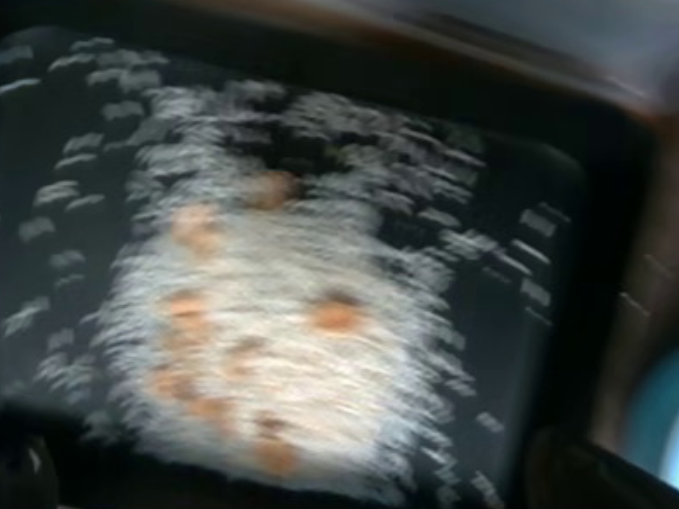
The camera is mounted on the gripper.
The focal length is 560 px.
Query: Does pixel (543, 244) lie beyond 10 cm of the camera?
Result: yes
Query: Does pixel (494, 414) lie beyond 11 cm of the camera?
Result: yes
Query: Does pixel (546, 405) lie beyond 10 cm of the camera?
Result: yes
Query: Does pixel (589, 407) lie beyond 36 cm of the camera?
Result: no
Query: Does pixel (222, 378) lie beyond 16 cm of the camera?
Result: yes
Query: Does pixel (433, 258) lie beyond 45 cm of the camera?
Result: no
